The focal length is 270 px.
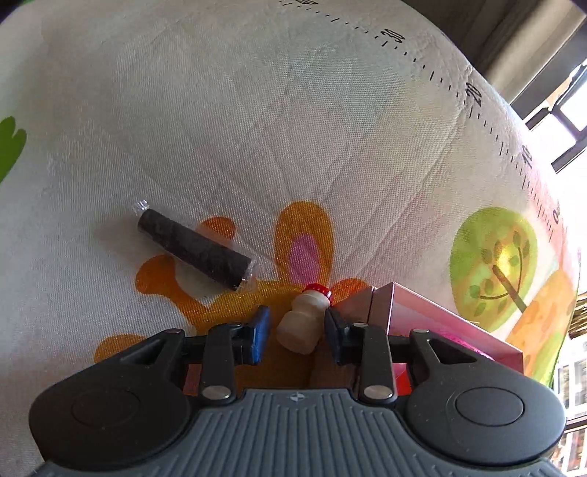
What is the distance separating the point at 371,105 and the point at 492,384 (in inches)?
7.59

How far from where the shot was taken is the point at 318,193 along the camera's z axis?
0.618 feet

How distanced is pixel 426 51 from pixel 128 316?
1.139ft

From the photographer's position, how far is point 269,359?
163mm

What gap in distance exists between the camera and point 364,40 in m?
0.182

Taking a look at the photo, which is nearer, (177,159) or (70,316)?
(70,316)

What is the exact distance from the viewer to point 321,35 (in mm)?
175

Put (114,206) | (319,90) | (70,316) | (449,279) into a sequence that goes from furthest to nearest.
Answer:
(449,279) → (319,90) → (114,206) → (70,316)

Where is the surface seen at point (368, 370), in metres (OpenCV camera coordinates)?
(0.019, 0.033, 0.068)

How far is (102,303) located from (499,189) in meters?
0.338

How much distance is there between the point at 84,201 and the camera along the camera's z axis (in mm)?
145

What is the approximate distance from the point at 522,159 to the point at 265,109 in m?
0.280

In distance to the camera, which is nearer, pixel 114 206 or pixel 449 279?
pixel 114 206

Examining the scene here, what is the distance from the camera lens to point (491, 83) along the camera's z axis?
35.1 centimetres

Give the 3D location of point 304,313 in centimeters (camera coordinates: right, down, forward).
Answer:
(0.4, 3.9, 16.1)

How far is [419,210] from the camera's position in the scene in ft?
0.668

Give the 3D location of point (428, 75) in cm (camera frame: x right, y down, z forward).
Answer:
(11.8, -15.6, 18.9)

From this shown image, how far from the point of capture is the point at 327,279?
19.7cm

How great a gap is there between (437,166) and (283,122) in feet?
0.422

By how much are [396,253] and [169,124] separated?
196mm

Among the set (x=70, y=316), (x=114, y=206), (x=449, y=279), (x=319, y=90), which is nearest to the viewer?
(x=70, y=316)

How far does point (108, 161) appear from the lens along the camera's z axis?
0.504ft
